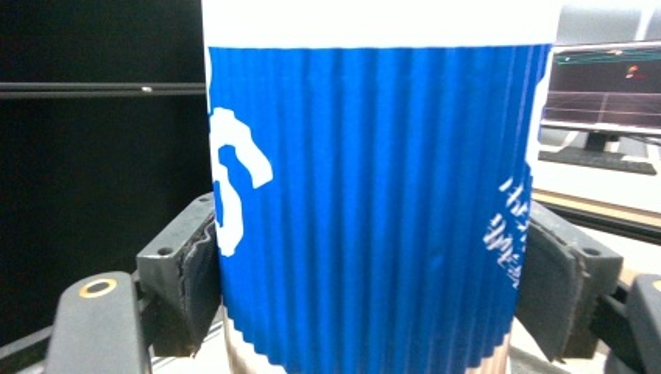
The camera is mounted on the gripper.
whether point (602,36) is farther from the viewer than the monitor at (600,86)
Answer:
Yes.
Now find how far point (45,318) is from the monitor at (600,86). A rough figure will do.
Answer:
Roughly 2249 millimeters.
For this image, is the camera closer to point (164,86) or not, when compared with point (544,314)?
Answer:
No.
How much distance separates the camera from point (91,159)? A rough figure will do.
Answer:
Roughly 1043 millimeters.
Point (574,69) and point (45,318): which is further from the camera?
Answer:
Point (574,69).
What distance is point (81,122) from the camera at? A rough figure will do.
Answer:
Roughly 999 millimeters.
